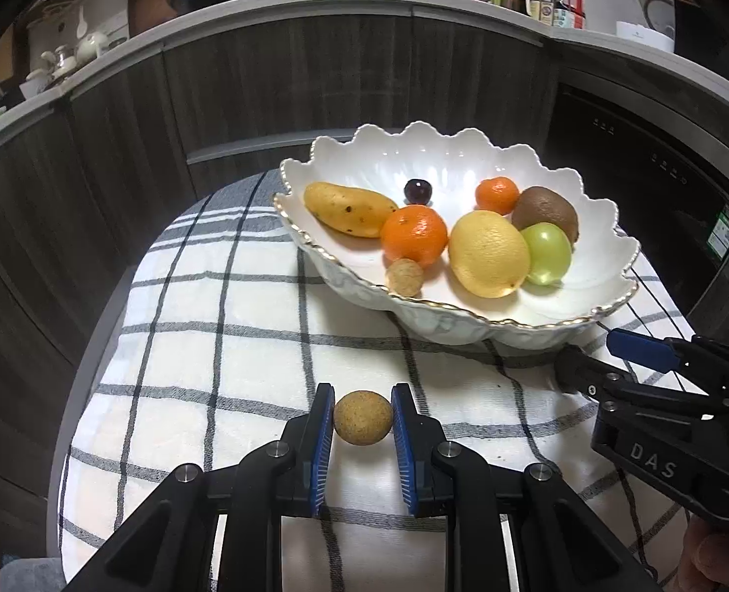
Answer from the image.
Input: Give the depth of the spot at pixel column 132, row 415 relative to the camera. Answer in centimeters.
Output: 13.8cm or so.
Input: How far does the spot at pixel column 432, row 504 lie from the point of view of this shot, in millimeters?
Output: I'd estimate 59mm.
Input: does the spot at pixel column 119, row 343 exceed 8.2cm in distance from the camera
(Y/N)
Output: Y
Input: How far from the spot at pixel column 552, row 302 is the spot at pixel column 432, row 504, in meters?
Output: I'd say 0.190m.
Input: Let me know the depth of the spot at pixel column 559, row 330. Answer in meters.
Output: I'd estimate 0.115m.
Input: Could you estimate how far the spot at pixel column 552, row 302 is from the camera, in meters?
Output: 0.195m.
